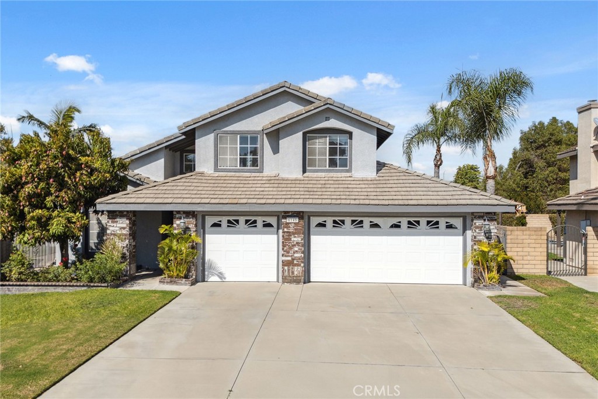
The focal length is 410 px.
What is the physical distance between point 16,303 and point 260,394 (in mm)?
7880

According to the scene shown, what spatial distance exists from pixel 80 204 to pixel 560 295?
1436cm

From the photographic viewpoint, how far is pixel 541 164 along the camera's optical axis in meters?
38.7

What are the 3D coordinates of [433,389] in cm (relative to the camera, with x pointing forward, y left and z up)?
(582, -193, -273)

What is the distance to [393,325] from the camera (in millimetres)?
8695

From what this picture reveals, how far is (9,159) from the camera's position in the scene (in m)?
12.0

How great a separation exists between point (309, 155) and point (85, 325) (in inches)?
346

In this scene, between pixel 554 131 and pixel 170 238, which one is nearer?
pixel 170 238

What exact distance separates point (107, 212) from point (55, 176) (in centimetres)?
181

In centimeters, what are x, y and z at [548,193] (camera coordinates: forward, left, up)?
(3672, -2258, 58)

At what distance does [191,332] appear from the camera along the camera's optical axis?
8.15 metres

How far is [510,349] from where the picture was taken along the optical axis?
740 cm

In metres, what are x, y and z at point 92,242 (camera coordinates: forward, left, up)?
(14.90, 7.59, -1.57)

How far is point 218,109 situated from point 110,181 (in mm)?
4462

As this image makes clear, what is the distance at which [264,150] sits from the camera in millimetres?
14734

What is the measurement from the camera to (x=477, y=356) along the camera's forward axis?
23.1ft

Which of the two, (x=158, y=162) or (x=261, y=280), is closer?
(x=261, y=280)

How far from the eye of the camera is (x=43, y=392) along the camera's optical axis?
18.5 ft

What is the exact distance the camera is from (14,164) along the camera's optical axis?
39.6ft

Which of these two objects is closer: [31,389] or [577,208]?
[31,389]

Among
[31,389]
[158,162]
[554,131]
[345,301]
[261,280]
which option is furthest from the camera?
[554,131]

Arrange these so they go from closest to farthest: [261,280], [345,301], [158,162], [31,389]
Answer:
[31,389] < [345,301] < [261,280] < [158,162]

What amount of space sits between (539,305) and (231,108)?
1130cm
